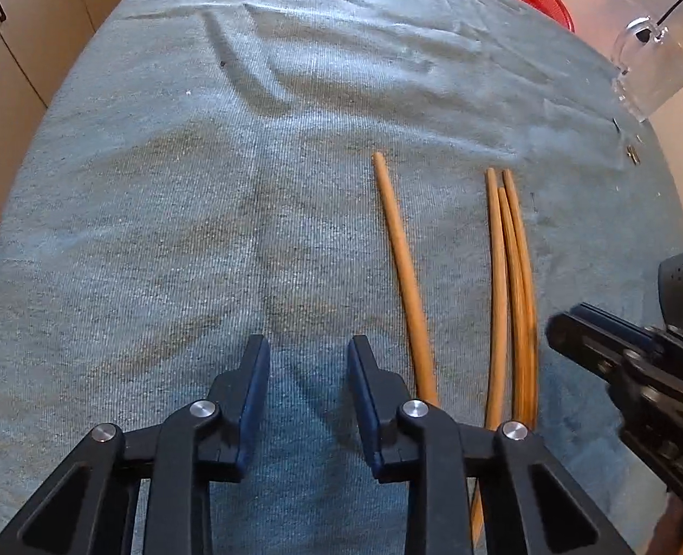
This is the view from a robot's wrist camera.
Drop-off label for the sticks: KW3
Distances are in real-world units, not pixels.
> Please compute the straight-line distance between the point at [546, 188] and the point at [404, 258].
Looks like 12.9 cm.
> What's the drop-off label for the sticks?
The sticks' drop-off label is KW3.
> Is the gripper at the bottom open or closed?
Open
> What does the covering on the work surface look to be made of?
It looks like woven or knitted fabric.
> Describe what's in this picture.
A black two-fingered gripper is over a wrinkled blue-grey cloth with several thin tan sticks on it, with part of another dark device at the right and a clear container in the top right corner.
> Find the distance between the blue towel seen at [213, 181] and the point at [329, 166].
It comes to 5.5 cm.
